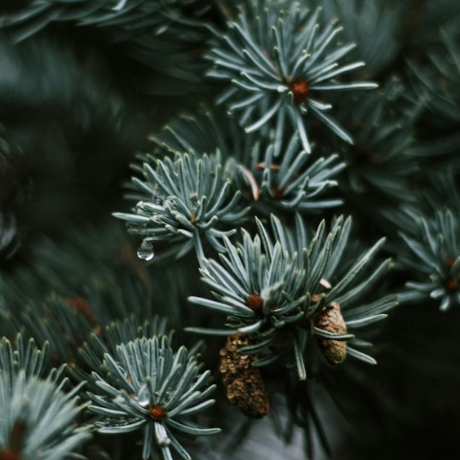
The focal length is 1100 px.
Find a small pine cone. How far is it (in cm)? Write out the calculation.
Pixel: (243, 378)
Edge pixels: (228, 337), (258, 417)
Apparent size = sqrt((258 - 228)^2 + (417 - 337)^2) = 85 px
Physical size: about 2.2 cm
Distance = focal length * physical size / apparent size = 1100 * 2.2 / 85 = 28.5 cm
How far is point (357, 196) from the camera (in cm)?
34.5
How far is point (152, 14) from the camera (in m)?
0.341
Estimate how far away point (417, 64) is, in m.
0.383
